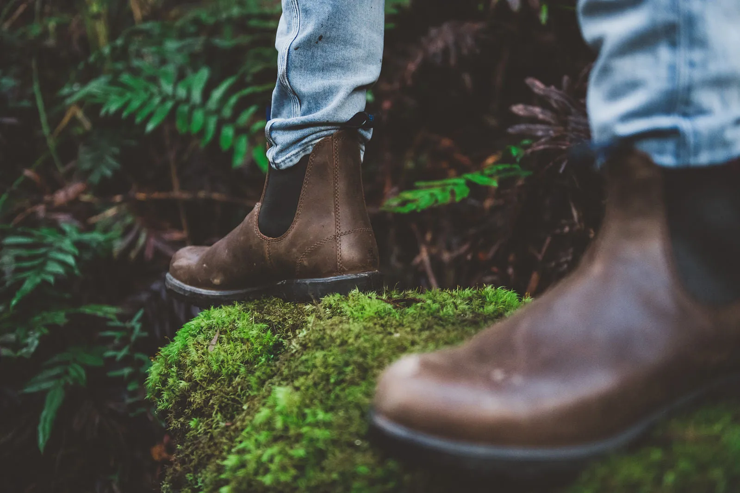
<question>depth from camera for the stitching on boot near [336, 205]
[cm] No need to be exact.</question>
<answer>75 centimetres.</answer>
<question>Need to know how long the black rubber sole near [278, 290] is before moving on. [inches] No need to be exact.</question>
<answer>11 inches.</answer>
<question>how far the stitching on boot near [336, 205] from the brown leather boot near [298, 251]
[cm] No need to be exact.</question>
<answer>7 centimetres.</answer>
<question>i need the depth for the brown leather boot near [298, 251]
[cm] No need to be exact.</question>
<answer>75 centimetres.</answer>
